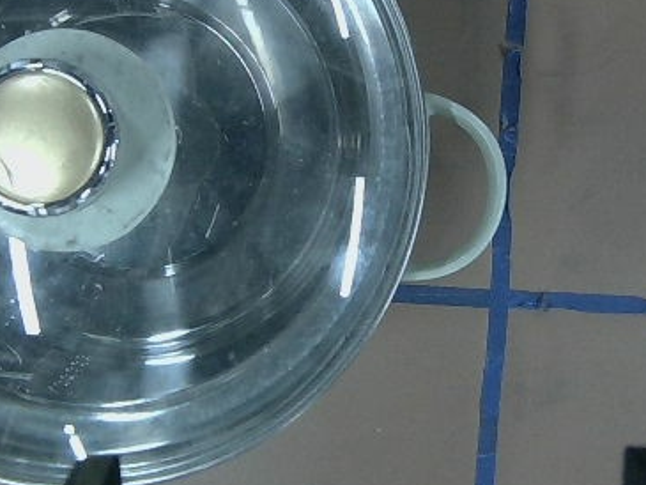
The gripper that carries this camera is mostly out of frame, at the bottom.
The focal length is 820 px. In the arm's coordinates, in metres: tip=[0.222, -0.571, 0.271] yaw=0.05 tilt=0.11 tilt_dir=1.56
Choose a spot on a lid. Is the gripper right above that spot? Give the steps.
Lid: at (84, 161)
Spot straight below the gripper: (340, 341)
Gap right in the picture ≈ -0.074 m
Gap up in the picture ≈ 0.064 m
Picture right, in the arm's axes = (cos(yaw), sin(yaw)) = (cos(0.05), sin(0.05)) = (0.999, 0.050)
Picture up, in the arm's axes = (-sin(yaw), cos(yaw)) = (-0.050, 0.999)
Move = gap right * picture right + gap up * picture up = -0.074 * (0.999, 0.050) + 0.064 * (-0.050, 0.999) = (-0.077, 0.060) m
New position = tip + move = (0.222, -0.571) + (-0.077, 0.060) = (0.145, -0.511) m
Distance to move = sqrt((-0.077)^2 + 0.060^2) = 0.098 m
Lined up (within 0.02 m)? 0.098 >= 0.02, so no
